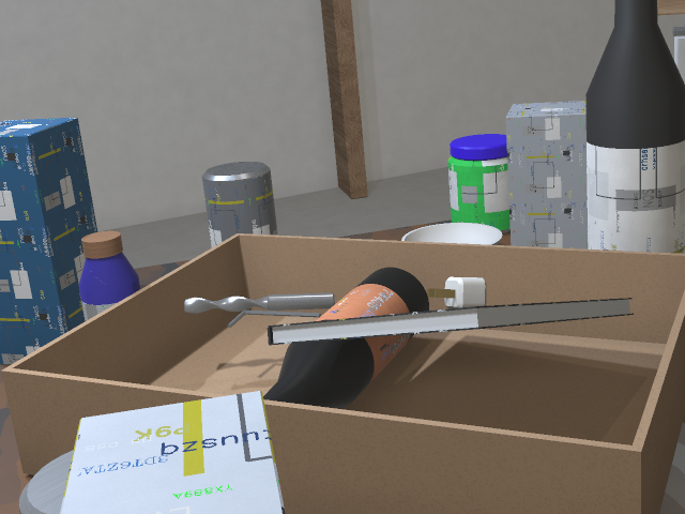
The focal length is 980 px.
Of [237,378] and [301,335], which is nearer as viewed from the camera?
[301,335]

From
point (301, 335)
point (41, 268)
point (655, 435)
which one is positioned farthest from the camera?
point (41, 268)

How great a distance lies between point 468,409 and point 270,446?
390 millimetres

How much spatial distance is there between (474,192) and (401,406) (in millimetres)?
418

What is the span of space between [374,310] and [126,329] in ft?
0.616

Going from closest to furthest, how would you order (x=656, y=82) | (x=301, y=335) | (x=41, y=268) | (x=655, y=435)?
(x=655, y=435)
(x=301, y=335)
(x=656, y=82)
(x=41, y=268)

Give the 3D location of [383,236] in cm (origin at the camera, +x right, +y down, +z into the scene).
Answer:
(4.7, -2.4, 111.0)

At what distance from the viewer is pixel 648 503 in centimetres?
49.9

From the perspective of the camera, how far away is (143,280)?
1038mm

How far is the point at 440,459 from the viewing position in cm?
51.5

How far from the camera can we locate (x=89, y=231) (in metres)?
0.854

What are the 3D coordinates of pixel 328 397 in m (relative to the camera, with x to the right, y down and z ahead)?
(-0.010, 0.094, 0.655)

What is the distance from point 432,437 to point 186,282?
356 millimetres

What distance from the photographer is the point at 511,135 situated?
2.826ft

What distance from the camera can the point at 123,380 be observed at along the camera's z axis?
0.743 metres

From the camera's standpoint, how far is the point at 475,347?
2.551ft

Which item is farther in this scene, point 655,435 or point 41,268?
point 41,268

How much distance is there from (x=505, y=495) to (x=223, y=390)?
29.8 centimetres

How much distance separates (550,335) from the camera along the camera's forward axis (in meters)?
0.786

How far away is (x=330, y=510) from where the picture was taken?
0.557 m

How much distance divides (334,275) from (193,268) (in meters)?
0.123

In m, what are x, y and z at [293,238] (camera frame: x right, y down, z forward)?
(-0.043, -0.016, 0.861)
